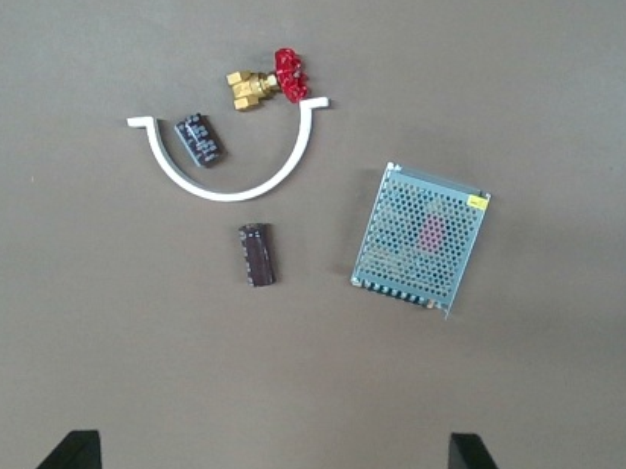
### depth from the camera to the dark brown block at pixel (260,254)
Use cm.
59.6 centimetres.

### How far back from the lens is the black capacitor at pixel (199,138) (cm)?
57.5 centimetres.

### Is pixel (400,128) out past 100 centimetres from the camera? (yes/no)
No.

